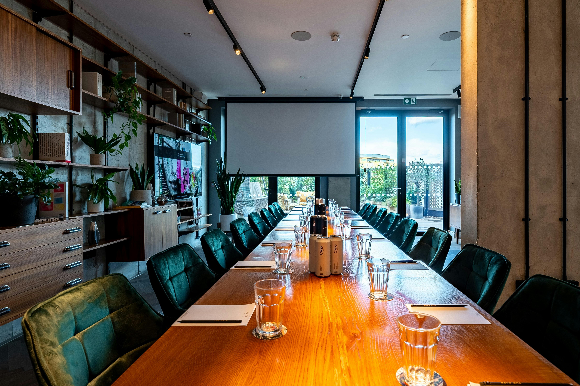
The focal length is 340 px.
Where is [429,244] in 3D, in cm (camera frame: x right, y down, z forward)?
(107, 40, 248)

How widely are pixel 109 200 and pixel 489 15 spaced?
4.34 meters

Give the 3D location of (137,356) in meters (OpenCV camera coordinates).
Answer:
(-0.53, 0.58, 1.21)

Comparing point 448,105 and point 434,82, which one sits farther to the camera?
point 448,105

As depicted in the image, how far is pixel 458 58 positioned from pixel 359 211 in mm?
3847

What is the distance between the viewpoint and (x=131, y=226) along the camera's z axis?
4177 millimetres

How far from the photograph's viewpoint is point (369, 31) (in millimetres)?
4150

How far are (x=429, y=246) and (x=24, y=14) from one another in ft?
13.0

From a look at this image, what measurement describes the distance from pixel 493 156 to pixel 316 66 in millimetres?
3586

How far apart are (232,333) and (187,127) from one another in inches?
226

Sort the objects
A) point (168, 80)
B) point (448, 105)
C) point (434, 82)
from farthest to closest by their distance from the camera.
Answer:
point (448, 105)
point (434, 82)
point (168, 80)

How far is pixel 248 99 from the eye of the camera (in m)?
7.48

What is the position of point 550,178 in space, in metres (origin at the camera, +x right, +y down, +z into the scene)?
(2.07, -0.11, 2.55)

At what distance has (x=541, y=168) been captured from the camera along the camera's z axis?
8.36 ft

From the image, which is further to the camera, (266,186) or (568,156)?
(266,186)

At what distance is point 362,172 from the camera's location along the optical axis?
793 cm

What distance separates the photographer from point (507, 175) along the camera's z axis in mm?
2593

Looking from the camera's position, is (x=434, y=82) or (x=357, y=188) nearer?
(x=434, y=82)

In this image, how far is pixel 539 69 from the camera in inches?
101

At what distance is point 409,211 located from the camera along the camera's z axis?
25.9ft

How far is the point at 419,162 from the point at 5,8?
739 cm

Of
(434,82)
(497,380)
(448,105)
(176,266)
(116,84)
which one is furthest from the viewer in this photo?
(448,105)

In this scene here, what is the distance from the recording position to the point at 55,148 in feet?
10.2
